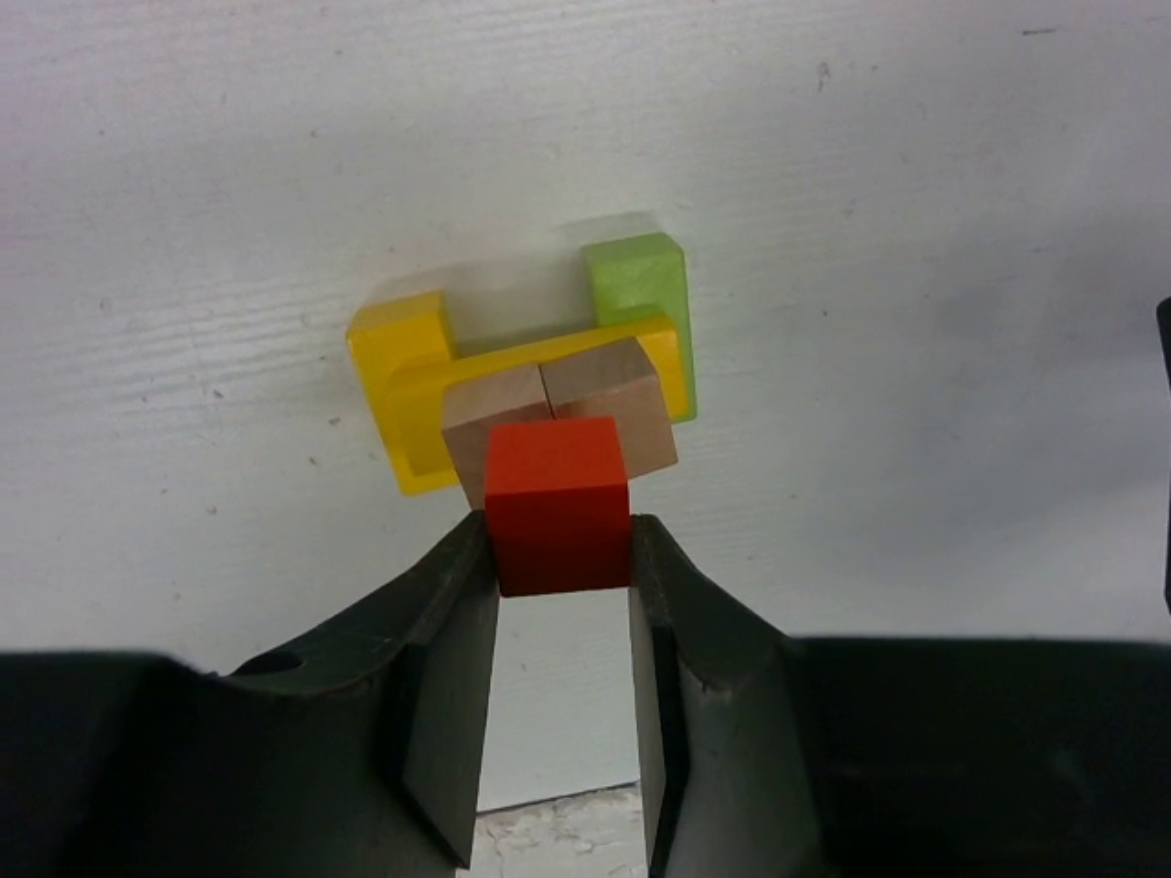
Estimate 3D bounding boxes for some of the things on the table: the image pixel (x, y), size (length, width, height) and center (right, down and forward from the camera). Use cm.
green block: [639, 277]; [4.2, 2.5, 2.7]; [1.3, -3.6, 20.4] cm

